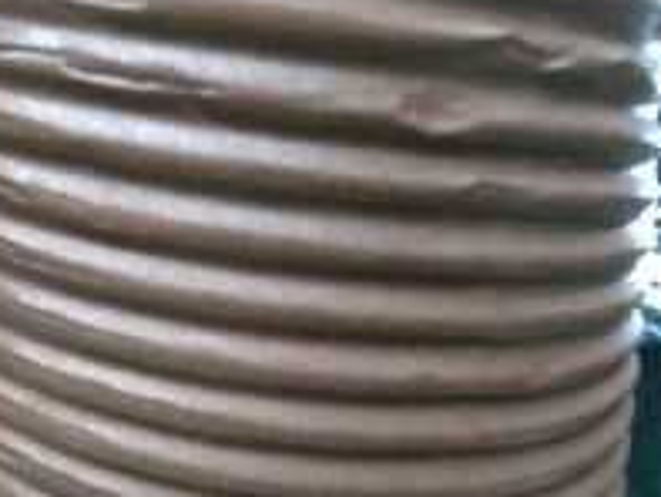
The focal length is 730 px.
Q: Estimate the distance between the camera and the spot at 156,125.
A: Roughly 1.7 in
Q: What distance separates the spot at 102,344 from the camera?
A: Roughly 1.8 in
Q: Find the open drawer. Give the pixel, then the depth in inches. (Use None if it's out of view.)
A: None
